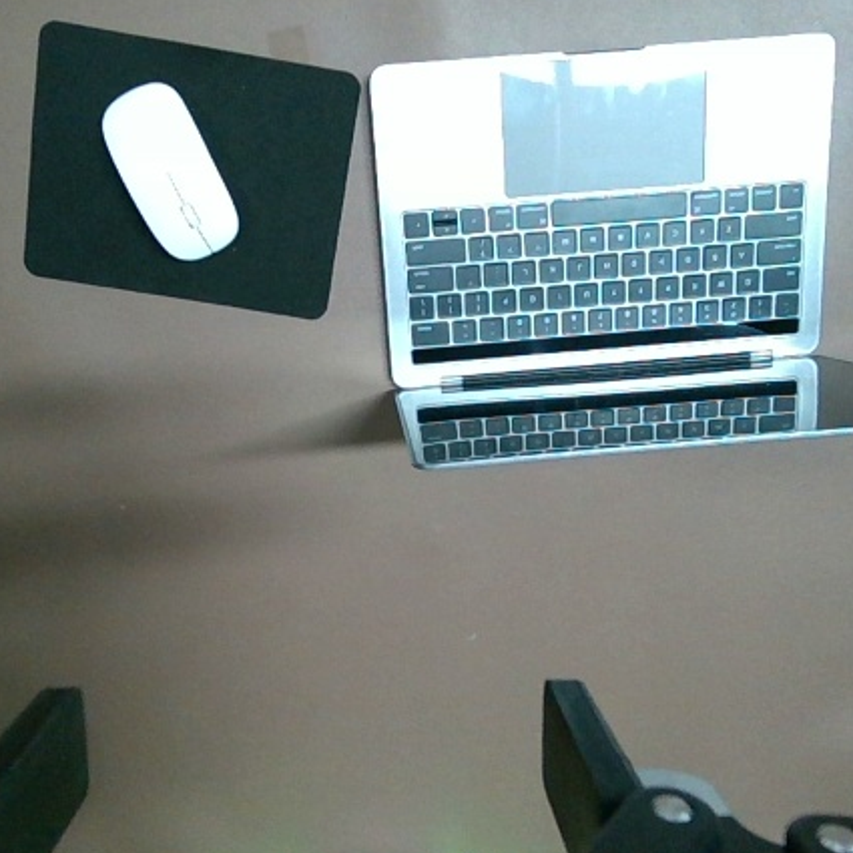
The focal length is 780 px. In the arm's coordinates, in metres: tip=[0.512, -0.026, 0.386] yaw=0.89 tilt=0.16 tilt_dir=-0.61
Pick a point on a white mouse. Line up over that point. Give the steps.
White mouse: at (153, 139)
Going straight down, the gripper lands at: (345, 361)
Offset right in the image ≈ -0.116 m
Offset up in the image ≈ 0.148 m
Image right, in the arm's axes = (cos(yaw), sin(yaw)) = (cos(0.89), sin(0.89)) = (0.629, 0.777)
Image up, in the arm's axes = (-sin(yaw), cos(yaw)) = (-0.777, 0.629)
Move = offset right * image right + offset up * image up = -0.116 * (0.629, 0.777) + 0.148 * (-0.777, 0.629) = (-0.188, 0.003) m
Target = tip + move = (0.512, -0.026) + (-0.188, 0.003) = (0.324, -0.023) m
Distance to move = sqrt((-0.188)^2 + 0.003^2) = 0.188 m
Lined up before the move (within 0.02 m)? 0.188 >= 0.02, so no
